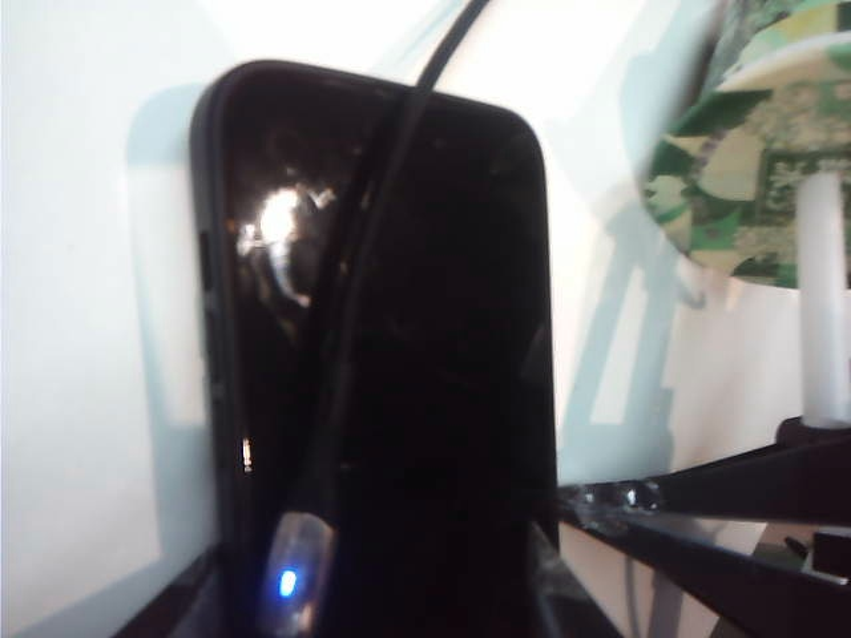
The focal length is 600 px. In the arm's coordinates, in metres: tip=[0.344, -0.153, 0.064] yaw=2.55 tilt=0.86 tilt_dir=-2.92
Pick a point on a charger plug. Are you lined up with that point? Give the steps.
Charger plug: pixel (295, 585)
Where the gripper would land if it went straight down: (342, 545)
Offset right in the image ≈ -0.010 m
Offset up in the image ≈ -0.004 m
Image right, in the arm's axes = (cos(yaw), sin(yaw)) = (cos(2.55), sin(2.55)) = (-0.830, 0.558)
Image up, in the arm's axes = (-sin(yaw), cos(yaw)) = (-0.558, -0.830)
Move = offset right × image right + offset up × image up = -0.010 × (-0.830, 0.558) + (-0.004) × (-0.558, -0.830) = (0.011, -0.002) m
New position = tip + move = (0.344, -0.153) + (0.011, -0.002) = (0.355, -0.155) m
Length of the move = √(0.011² + (-0.002)²) = 0.011 m
Lined up (within 0.02 m)? 0.011 < 0.02, so yes
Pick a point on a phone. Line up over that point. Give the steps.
Phone: pixel (439, 334)
Where the gripper would land if it went straight down: (342, 545)
Offset right in the image ≈ 0.019 m
Offset up in the image ≈ 0.037 m
Image right, in the arm's axes = (cos(yaw), sin(yaw)) = (cos(2.55), sin(2.55)) = (-0.830, 0.558)
Image up, in the arm's axes = (-sin(yaw), cos(yaw)) = (-0.558, -0.830)
Move = offset right × image right + offset up × image up = 0.019 × (-0.830, 0.558) + 0.037 × (-0.558, -0.830) = (-0.036, -0.020) m
New position = tip + move = (0.344, -0.153) + (-0.036, -0.020) = (0.308, -0.173) m
Length of the move = √((-0.036)² + (-0.020)²) = 0.041 m
Lined up already (within 0.02 m)? 0.041 ≥ 0.02, so no
